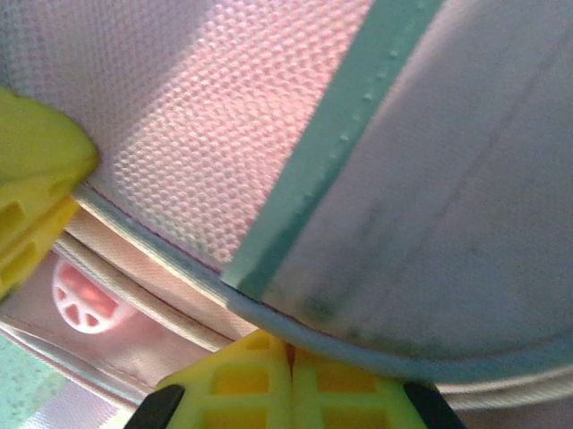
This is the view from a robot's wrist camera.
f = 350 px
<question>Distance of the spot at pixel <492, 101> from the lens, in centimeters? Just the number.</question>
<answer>6.0</answer>
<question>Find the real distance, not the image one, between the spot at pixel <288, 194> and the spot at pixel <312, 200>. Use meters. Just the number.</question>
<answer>0.005</answer>
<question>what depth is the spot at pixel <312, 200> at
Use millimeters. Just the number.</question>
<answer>70</answer>
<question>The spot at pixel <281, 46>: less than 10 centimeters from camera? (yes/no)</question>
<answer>Yes</answer>
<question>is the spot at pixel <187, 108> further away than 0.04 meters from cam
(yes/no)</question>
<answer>Yes</answer>
